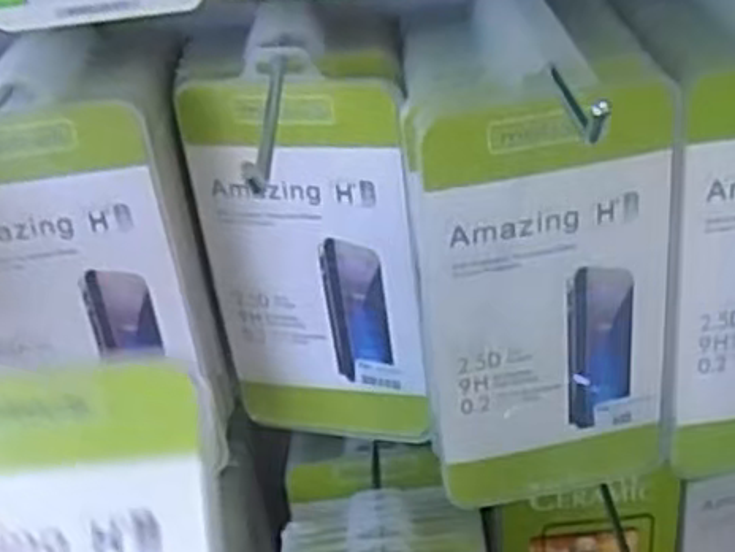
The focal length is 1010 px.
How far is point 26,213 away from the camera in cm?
37.1

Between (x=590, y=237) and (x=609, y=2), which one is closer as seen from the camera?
(x=590, y=237)

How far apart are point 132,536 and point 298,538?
0.684ft

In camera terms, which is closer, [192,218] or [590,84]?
[590,84]

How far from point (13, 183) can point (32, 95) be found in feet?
0.107

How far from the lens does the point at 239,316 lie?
43.2 cm

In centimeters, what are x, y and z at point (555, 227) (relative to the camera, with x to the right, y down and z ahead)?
(6.4, -1.6, 34.4)

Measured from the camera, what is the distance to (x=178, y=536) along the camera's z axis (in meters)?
0.249

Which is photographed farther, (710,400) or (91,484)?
(710,400)

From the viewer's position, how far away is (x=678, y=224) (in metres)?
0.352

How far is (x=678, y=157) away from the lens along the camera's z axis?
1.117 ft

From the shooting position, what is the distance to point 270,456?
0.517m

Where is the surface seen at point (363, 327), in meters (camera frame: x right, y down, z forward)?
(-0.002, 0.021, 0.419)

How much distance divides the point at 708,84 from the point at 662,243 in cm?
5.8

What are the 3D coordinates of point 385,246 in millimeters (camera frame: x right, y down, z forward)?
(7, -11, 393)

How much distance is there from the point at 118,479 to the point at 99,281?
0.151 meters

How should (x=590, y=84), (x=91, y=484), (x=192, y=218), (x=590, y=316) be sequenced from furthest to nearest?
(x=192, y=218)
(x=590, y=316)
(x=590, y=84)
(x=91, y=484)

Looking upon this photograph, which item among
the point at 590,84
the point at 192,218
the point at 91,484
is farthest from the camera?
the point at 192,218

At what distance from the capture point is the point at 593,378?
38.0 centimetres

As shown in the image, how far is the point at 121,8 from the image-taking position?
1.224 feet

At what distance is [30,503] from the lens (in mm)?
250

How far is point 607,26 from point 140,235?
0.192 metres

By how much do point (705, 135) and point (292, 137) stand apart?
0.476 feet
